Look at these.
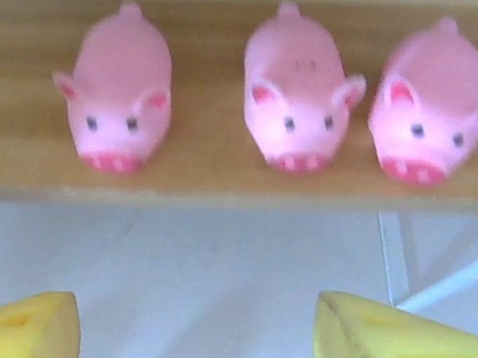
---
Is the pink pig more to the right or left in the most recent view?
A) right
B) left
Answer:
B
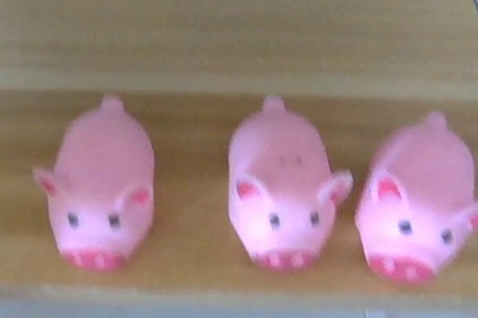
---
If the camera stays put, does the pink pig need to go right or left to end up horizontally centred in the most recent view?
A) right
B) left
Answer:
A
